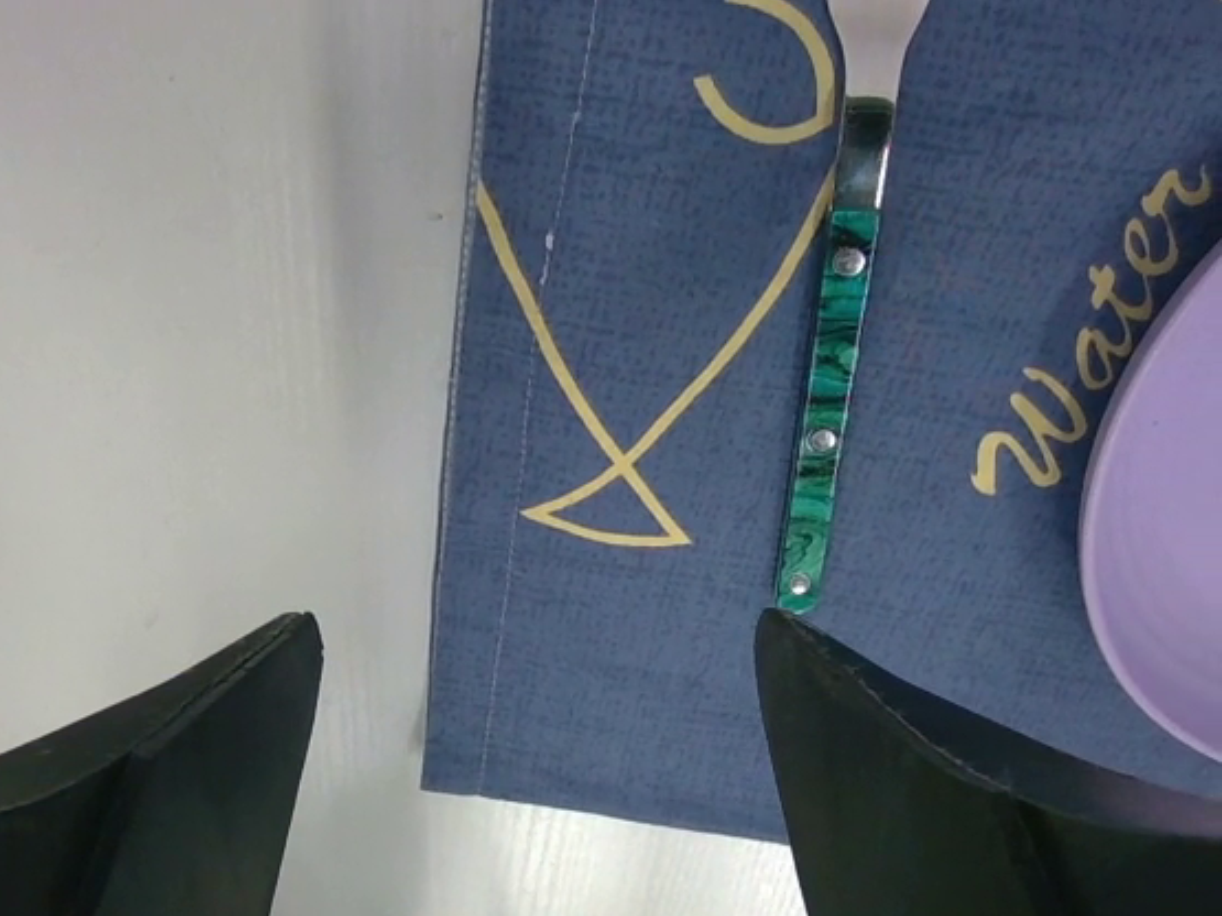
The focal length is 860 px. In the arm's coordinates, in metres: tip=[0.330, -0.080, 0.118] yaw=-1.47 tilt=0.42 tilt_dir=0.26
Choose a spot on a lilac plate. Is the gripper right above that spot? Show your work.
Lilac plate: at (1150, 542)
Going straight down, the gripper lands at: (563, 435)
Error right in the image ~ 0.155 m
Error up in the image ~ -0.022 m
Image right, in the arm's axes = (cos(yaw), sin(yaw)) = (cos(-1.47), sin(-1.47)) = (0.101, -0.995)
Image up, in the arm's axes = (-sin(yaw), cos(yaw)) = (0.995, 0.101)
Move = error right * image right + error up * image up = 0.155 * (0.101, -0.995) + (-0.022) * (0.995, 0.101) = (-0.006, -0.156) m
New position = tip + move = (0.330, -0.080) + (-0.006, -0.156) = (0.324, -0.236) m
Length of the move = sqrt((-0.006)**2 + (-0.156)**2) = 0.156 m
Lined up (within 0.02 m)? 0.156 >= 0.02, so no
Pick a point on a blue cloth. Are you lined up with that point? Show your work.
Blue cloth: at (1057, 133)
Going straight down, the gripper lands at: (563, 435)
Error right in the image ~ 0.109 m
Error up in the image ~ 0.076 m
Image right, in the arm's axes = (cos(yaw), sin(yaw)) = (cos(-1.47), sin(-1.47)) = (0.101, -0.995)
Image up, in the arm's axes = (-sin(yaw), cos(yaw)) = (0.995, 0.101)
Move = error right * image right + error up * image up = 0.109 * (0.101, -0.995) + 0.076 * (0.995, 0.101) = (0.087, -0.101) m
New position = tip + move = (0.330, -0.080) + (0.087, -0.101) = (0.417, -0.181) m
Length of the move = sqrt(0.087**2 + (-0.101)**2) = 0.133 m
Lined up (within 0.02 m)? 0.133 >= 0.02, so no
